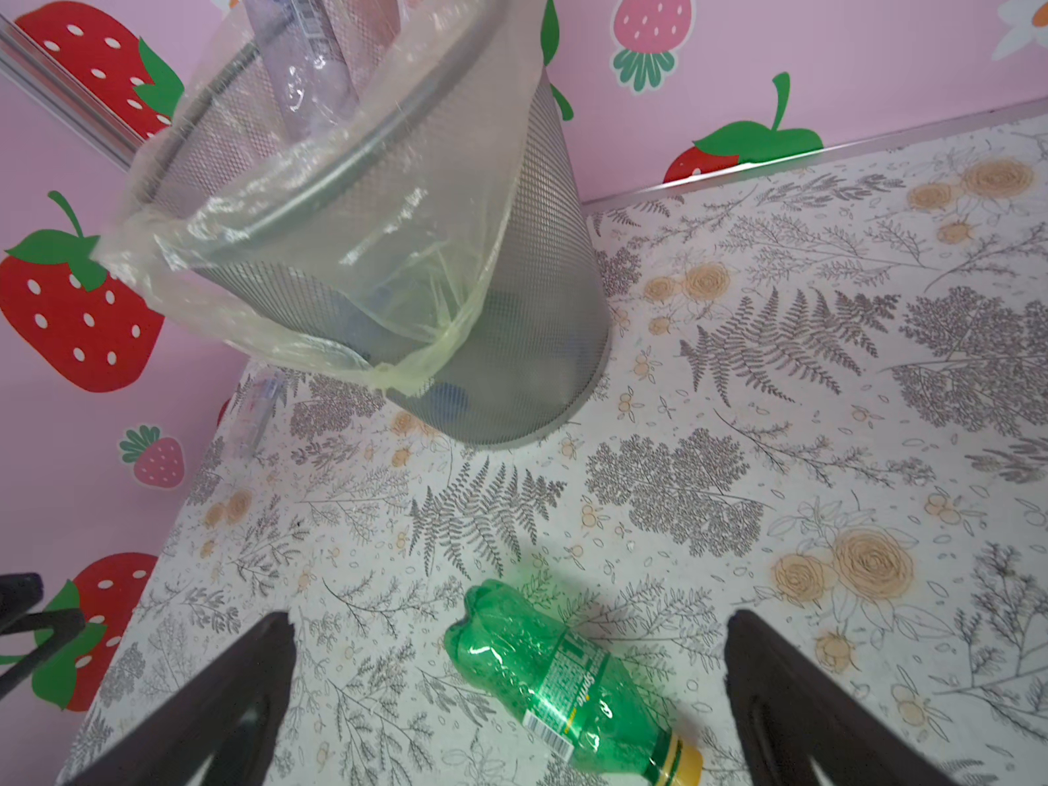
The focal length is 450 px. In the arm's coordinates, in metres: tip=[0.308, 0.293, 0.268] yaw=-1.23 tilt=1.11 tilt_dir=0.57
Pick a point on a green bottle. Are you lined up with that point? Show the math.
Green bottle: pixel (559, 683)
Spot straight below the gripper: (669, 680)
Offset right in the picture: about -0.054 m
Offset up in the picture: about -0.001 m
Picture right, in the arm's axes = (cos(yaw), sin(yaw)) = (cos(-1.23), sin(-1.23)) = (0.334, -0.942)
Picture up, in the arm's axes = (-sin(yaw), cos(yaw)) = (0.942, 0.334)
Move = offset right * picture right + offset up * picture up = -0.054 * (0.334, -0.942) + (-0.001) * (0.942, 0.334) = (-0.019, 0.051) m
Goal = tip + move = (0.308, 0.293) + (-0.019, 0.051) = (0.289, 0.344) m
Distance to move = sqrt((-0.019)^2 + 0.051^2) = 0.054 m
Lined up (within 0.02 m)? 0.054 >= 0.02, so no
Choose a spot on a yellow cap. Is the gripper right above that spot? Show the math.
Yellow cap: pixel (682, 765)
Spot straight below the gripper: (669, 680)
Offset right in the picture: about 0.002 m
Offset up in the picture: about -0.038 m
Picture right, in the arm's axes = (cos(yaw), sin(yaw)) = (cos(-1.23), sin(-1.23)) = (0.334, -0.942)
Picture up, in the arm's axes = (-sin(yaw), cos(yaw)) = (0.942, 0.334)
Move = offset right * picture right + offset up * picture up = 0.002 * (0.334, -0.942) + (-0.038) * (0.942, 0.334) = (-0.035, -0.015) m
Goal = tip + move = (0.308, 0.293) + (-0.035, -0.015) = (0.273, 0.278) m
Distance to move = sqrt((-0.035)^2 + (-0.015)^2) = 0.038 m
Lined up (within 0.02 m)? 0.038 >= 0.02, so no
